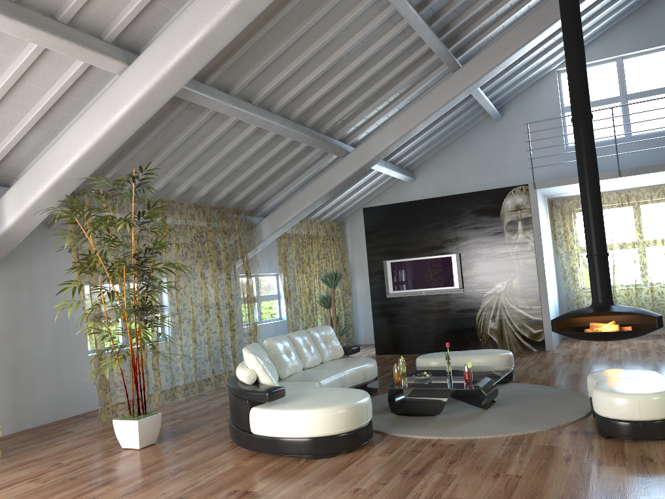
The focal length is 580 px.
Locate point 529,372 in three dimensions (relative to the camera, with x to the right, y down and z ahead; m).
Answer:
(2.45, 1.53, 7.23)

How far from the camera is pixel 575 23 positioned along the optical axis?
6.83 metres

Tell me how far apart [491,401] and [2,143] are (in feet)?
16.6

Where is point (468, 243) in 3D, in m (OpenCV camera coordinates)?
(2.22, -0.10, 9.49)

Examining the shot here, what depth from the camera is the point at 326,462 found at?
4253 millimetres

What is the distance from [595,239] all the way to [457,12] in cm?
323

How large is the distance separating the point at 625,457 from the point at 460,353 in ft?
9.86

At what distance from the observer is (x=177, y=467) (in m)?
4.46

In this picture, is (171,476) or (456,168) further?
(456,168)

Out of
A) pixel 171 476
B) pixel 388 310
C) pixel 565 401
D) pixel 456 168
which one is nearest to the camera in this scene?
pixel 171 476

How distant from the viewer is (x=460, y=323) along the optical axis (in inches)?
375

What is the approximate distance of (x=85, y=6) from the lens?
4418 millimetres

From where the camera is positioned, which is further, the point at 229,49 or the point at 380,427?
the point at 229,49

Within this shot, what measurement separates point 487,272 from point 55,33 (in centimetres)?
711

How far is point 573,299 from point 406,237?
6943mm

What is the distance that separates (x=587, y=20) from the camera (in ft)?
30.9

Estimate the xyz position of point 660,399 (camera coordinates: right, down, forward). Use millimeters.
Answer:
(2294, 1049, 4052)

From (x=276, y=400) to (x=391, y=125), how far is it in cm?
490

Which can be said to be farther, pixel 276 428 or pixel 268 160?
pixel 268 160

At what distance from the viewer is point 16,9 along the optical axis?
3.99 meters

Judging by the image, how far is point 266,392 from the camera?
14.8 feet

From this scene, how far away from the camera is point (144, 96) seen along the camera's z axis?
4.76 m

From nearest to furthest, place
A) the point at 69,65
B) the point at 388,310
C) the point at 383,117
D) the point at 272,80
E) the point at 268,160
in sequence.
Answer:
the point at 69,65 < the point at 272,80 < the point at 268,160 < the point at 383,117 < the point at 388,310
